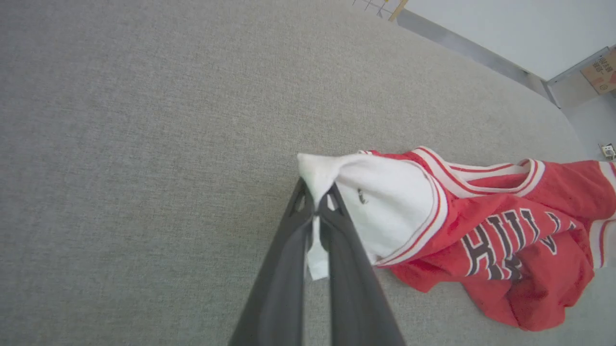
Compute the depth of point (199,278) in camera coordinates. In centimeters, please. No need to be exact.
About 15 centimeters

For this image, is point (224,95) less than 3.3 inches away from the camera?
No

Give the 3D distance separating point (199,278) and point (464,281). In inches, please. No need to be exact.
About 9 inches

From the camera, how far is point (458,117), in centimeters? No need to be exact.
About 31 centimeters

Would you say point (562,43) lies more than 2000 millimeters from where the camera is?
No

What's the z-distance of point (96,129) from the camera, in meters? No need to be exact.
About 0.16 meters

